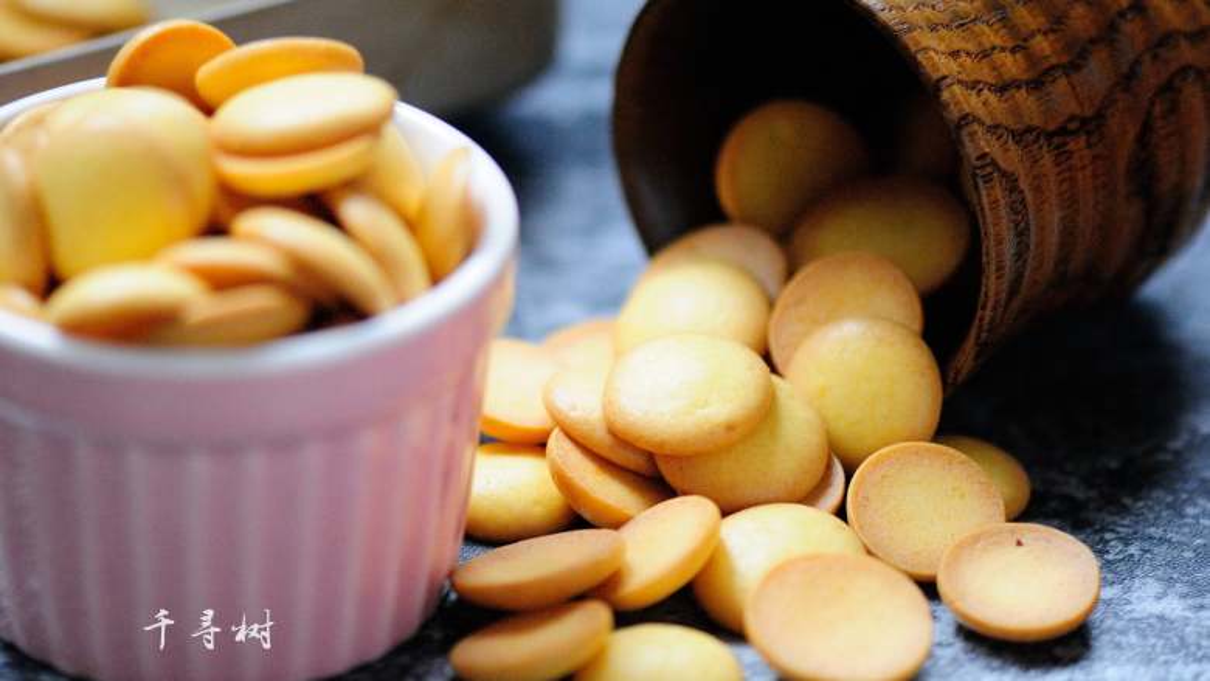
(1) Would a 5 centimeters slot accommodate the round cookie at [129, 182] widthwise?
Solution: yes
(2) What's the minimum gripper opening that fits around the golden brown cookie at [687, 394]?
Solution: 2.9 centimeters wide.
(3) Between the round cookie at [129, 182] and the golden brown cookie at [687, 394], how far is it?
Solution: roughly 10.5 centimeters
